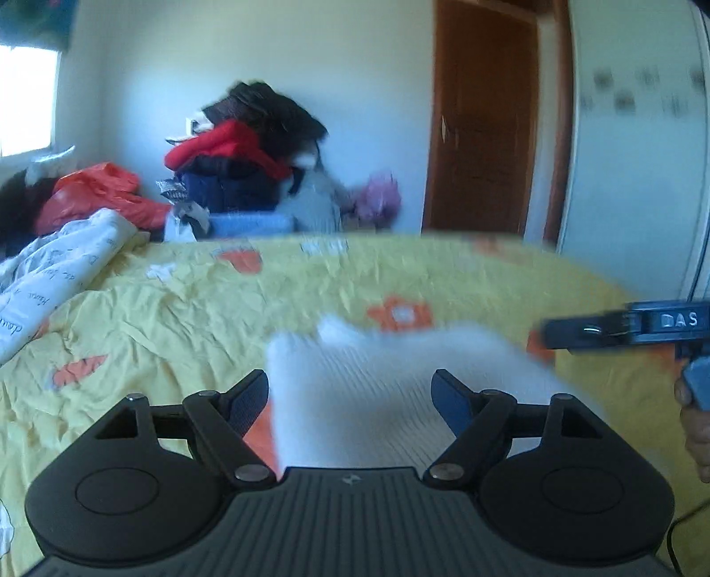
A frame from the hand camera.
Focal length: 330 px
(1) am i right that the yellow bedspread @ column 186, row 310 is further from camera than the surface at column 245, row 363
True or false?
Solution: True.
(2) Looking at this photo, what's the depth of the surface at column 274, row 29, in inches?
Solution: 68.4 inches.
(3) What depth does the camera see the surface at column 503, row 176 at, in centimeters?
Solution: 225.3 centimeters.
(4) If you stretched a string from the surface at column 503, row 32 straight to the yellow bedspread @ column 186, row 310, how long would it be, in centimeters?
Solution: 277.9 centimeters.
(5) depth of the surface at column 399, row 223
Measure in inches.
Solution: 93.4 inches.
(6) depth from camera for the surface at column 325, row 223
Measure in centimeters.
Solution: 182.0 centimeters.
